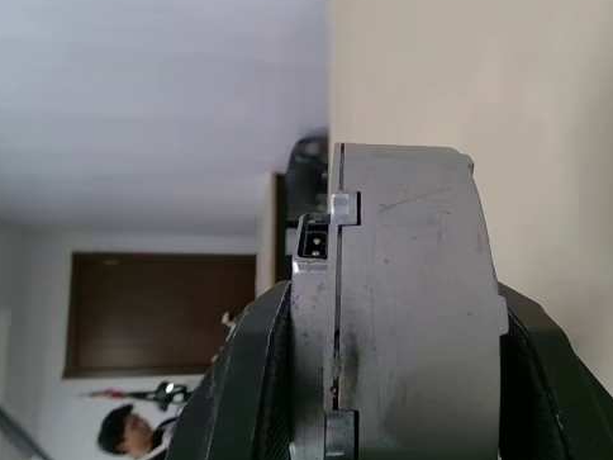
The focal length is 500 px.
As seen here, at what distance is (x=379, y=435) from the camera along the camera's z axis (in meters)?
0.07

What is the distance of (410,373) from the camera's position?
0.07m

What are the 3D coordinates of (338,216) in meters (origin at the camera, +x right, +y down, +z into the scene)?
(0.005, -0.002, 0.080)

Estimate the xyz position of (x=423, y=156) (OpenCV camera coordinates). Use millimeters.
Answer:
(22, -14, 95)

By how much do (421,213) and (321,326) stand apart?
0.03 metres

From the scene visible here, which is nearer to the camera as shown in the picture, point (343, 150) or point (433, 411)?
point (433, 411)

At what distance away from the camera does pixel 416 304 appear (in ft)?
0.24

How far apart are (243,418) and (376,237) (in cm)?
3.3

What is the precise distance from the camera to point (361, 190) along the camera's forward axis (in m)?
0.09

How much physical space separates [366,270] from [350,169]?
2.2 cm

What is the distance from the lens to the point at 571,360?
0.220 ft

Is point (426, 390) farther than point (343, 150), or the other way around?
point (343, 150)

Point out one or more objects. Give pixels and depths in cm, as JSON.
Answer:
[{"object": "housing", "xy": [399, 337], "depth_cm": 7.1}]

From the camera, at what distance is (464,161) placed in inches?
3.68

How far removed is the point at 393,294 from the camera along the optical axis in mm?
73

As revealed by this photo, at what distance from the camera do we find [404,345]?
71 millimetres

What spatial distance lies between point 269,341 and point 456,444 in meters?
0.03
